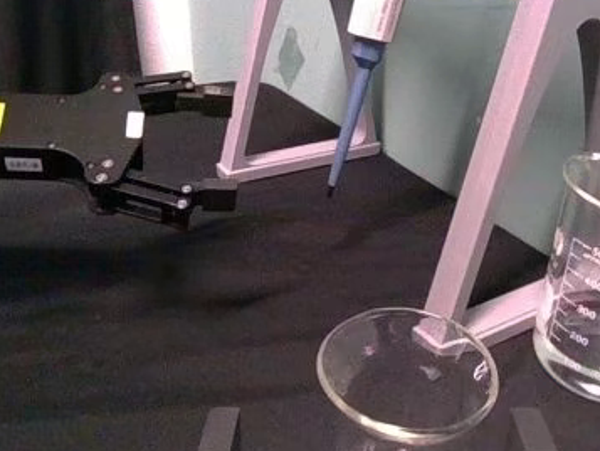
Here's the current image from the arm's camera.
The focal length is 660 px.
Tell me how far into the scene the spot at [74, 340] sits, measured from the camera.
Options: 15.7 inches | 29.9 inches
15.7 inches
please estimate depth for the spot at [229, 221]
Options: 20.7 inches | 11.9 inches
20.7 inches
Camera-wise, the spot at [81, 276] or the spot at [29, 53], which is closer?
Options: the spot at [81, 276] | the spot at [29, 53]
the spot at [81, 276]
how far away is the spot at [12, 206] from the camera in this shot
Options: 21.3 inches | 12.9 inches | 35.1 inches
21.3 inches
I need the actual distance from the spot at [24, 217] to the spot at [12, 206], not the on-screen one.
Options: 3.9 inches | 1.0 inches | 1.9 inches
1.0 inches
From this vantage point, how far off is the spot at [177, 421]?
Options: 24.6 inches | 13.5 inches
13.5 inches
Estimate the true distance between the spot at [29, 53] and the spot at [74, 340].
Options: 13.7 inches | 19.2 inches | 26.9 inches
26.9 inches
